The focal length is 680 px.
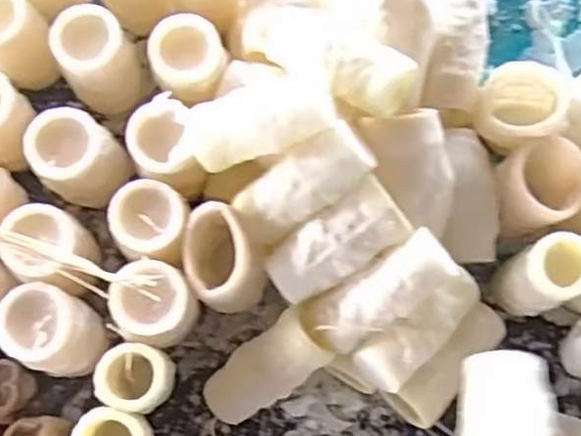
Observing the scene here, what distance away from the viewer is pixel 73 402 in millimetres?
594

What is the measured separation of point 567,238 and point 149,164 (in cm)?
33.4

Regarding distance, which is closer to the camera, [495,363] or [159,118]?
[495,363]

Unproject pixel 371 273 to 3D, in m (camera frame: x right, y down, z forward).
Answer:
(0.064, 0.044, 0.543)

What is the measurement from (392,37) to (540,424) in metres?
0.31

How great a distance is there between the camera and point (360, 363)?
544 millimetres

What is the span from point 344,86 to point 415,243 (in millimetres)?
134

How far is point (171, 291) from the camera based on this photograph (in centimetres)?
52.0

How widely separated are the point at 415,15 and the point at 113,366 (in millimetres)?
367

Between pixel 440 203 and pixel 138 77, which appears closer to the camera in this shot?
pixel 440 203

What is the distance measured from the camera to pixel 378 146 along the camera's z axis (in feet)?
1.85

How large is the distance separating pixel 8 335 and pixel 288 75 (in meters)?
0.29

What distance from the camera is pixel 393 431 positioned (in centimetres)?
58.8

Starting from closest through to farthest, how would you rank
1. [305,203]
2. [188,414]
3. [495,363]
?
[495,363], [305,203], [188,414]

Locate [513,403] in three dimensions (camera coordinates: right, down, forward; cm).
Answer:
(14.5, 12.1, 44.9)

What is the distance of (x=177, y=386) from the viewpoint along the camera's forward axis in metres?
0.60

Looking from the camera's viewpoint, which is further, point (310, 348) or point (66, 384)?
point (66, 384)

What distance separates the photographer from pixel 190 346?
61.2 cm

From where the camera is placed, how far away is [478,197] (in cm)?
58.2

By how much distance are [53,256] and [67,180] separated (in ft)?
0.23

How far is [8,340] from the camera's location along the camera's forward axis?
19.77 inches

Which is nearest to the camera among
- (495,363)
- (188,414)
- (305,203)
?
(495,363)

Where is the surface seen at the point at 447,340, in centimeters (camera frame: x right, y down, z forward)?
(12.7, 10.0, 55.8)
